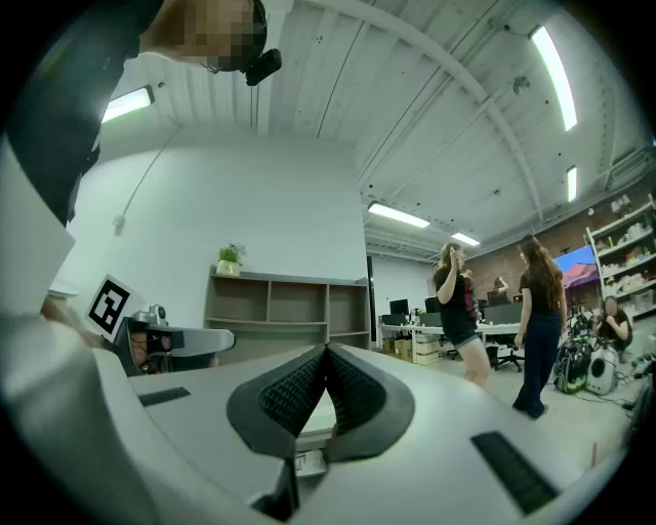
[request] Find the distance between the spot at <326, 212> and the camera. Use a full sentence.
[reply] From the lens, the spot at <326, 212> is about 1.130 metres away.
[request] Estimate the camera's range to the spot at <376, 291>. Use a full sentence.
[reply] From the lens, the spot at <376, 291> is about 3.955 metres away.
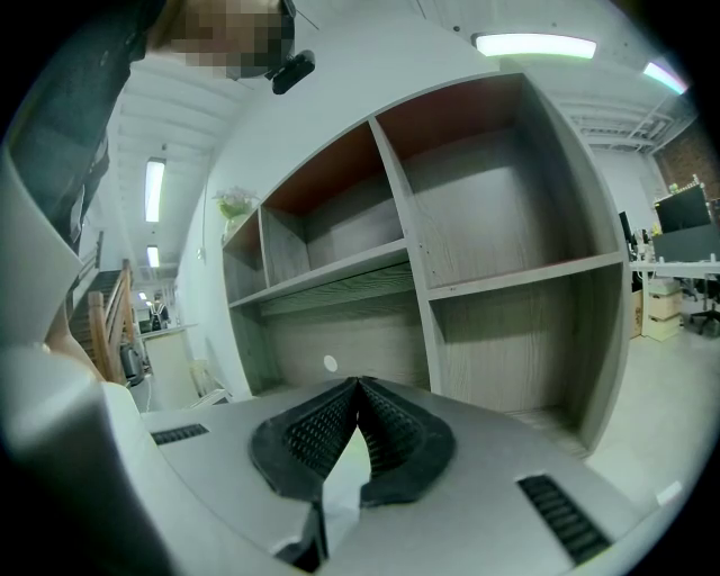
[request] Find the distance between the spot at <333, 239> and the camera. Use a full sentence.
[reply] From the lens, the spot at <333, 239> is about 0.406 metres away.
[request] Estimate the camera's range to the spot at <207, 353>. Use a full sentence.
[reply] From the lens, the spot at <207, 353> is about 1.449 metres away.
